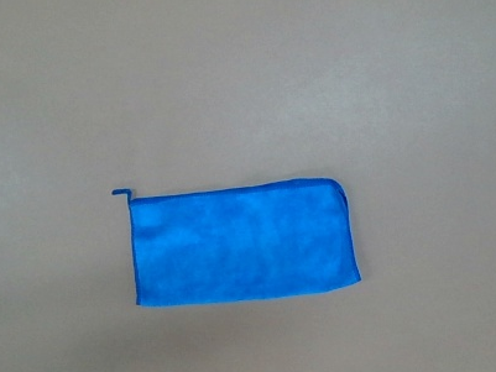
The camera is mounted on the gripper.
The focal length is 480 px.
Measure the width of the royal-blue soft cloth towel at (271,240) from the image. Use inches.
Approximately 5.9 in.
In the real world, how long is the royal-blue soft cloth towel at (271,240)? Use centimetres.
I'd put the royal-blue soft cloth towel at (271,240) at 29.1 cm.
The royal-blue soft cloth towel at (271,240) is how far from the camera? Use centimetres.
Maybe 63.3 cm.
